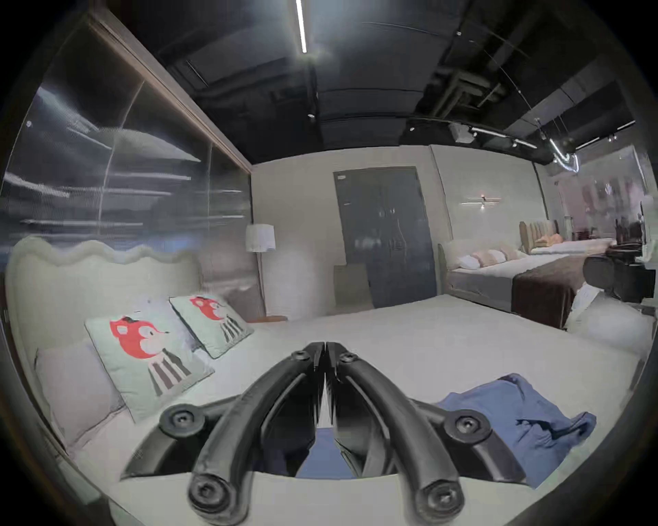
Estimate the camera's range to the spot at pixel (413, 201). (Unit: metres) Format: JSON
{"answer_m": 2.927}
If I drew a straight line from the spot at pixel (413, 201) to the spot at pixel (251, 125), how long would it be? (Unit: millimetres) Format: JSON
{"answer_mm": 3314}
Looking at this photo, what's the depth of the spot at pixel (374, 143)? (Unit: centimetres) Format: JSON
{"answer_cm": 284.7}
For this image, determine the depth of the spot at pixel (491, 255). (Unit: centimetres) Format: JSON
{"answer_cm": 232.9}
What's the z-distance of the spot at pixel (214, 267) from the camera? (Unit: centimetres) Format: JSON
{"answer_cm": 174.9}
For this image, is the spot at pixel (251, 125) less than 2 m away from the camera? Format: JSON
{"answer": false}
